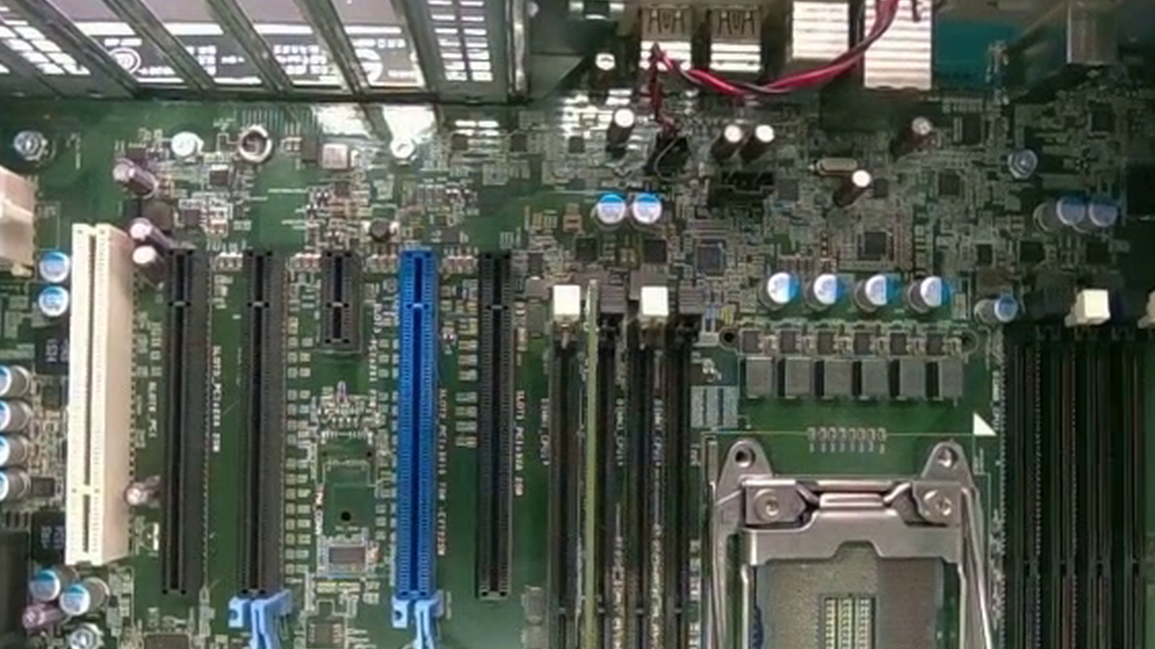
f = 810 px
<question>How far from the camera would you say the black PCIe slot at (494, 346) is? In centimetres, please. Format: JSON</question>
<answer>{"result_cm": 21.6}</answer>
